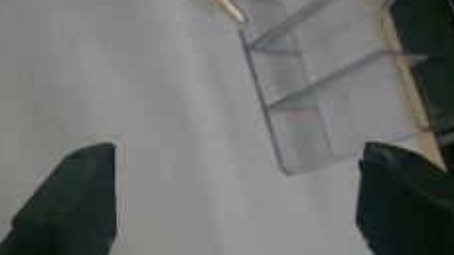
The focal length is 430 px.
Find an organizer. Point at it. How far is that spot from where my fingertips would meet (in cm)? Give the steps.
Where the fingertips would meet: at (232, 172), depth ≈ 11.2 cm
Organizer: at (366, 74), depth ≈ 21.6 cm
Forward = object depth - fingertip depth = 21.6 - 11.2 = 10.4 cm
Right of the fingertips ≈ 7.6 cm
Down from the fingertips ≈ -4.4 cm
Distance = √(forward² + right² + down²) = √(10.4² + 7.6² + (-4.4)²) = 13.6 cm
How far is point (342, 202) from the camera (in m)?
0.28
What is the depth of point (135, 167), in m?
0.20
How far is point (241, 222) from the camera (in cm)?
22.7
